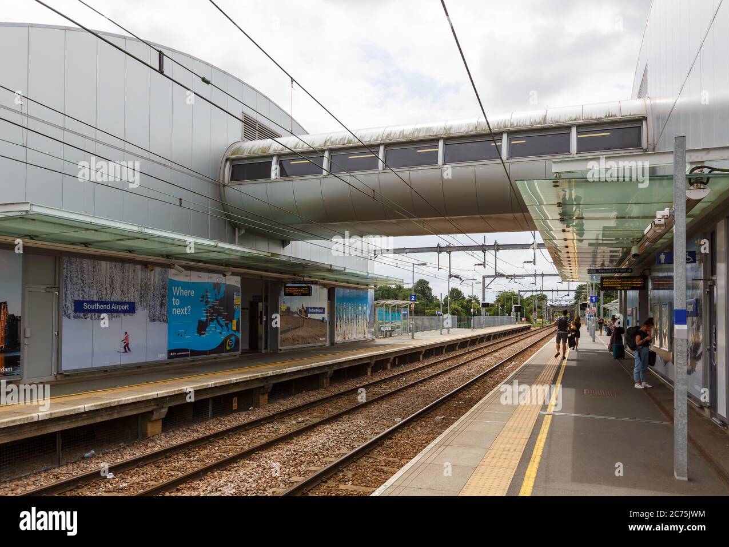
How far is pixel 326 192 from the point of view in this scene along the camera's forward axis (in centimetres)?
1768

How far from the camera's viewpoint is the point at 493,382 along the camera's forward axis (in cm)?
1827

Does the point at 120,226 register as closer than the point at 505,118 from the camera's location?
Yes

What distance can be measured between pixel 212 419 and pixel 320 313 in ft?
42.7

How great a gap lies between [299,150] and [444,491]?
14.6 metres

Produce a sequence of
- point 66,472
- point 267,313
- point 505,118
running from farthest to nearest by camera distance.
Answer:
point 267,313
point 505,118
point 66,472

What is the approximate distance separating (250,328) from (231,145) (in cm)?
769

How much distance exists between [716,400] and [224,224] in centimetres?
1601

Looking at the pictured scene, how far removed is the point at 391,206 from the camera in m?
17.5

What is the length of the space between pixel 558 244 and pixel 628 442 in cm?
895

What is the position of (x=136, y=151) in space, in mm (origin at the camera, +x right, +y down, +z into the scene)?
(-6408, -3437, 15515)

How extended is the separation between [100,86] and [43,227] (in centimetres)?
591

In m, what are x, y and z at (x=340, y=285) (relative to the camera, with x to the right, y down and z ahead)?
(-1.15, 0.56, 26.45)

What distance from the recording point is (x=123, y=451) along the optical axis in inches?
365

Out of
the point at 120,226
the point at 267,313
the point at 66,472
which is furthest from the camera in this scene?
the point at 267,313

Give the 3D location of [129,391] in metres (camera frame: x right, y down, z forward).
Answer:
(-4.45, 2.24, 10.44)

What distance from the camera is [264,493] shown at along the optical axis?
23.2ft

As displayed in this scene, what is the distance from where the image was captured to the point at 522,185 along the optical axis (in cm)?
857

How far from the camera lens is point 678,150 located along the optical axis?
19.9 feet

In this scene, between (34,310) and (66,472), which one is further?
(34,310)

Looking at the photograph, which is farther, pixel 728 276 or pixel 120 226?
pixel 120 226

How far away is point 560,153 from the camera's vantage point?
15.2 metres

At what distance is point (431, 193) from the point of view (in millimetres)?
16742
